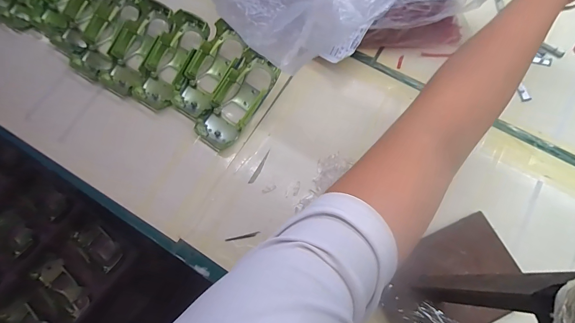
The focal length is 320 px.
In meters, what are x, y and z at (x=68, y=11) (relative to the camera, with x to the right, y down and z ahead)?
(-0.320, -0.220, 0.469)

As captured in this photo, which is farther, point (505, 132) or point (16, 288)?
point (16, 288)

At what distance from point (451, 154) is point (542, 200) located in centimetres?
20.9

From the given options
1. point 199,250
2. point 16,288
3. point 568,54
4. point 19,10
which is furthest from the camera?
point 16,288

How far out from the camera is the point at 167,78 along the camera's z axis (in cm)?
45.5

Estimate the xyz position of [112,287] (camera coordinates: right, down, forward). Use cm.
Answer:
(-30.6, 22.1, 56.2)

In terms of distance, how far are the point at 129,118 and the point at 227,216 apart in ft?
0.630

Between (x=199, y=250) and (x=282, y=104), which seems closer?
(x=199, y=250)

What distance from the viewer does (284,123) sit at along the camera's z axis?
0.422 meters

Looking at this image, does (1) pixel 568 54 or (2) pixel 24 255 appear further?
(2) pixel 24 255

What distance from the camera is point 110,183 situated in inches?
16.04

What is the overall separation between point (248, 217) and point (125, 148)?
190 millimetres

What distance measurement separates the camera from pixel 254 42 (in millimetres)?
294

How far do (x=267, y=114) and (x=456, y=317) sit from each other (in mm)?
316

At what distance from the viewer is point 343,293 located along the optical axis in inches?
8.01

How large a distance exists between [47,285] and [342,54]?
654mm

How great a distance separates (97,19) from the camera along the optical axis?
0.455 metres

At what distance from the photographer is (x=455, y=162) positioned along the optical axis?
10.43 inches

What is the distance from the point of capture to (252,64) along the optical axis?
0.422m

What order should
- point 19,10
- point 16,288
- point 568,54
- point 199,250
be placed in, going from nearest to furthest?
point 199,250 → point 568,54 → point 19,10 → point 16,288

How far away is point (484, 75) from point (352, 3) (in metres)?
0.122

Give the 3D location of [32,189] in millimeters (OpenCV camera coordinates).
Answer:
(-508, 56, 640)

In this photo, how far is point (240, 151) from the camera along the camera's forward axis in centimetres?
41.3
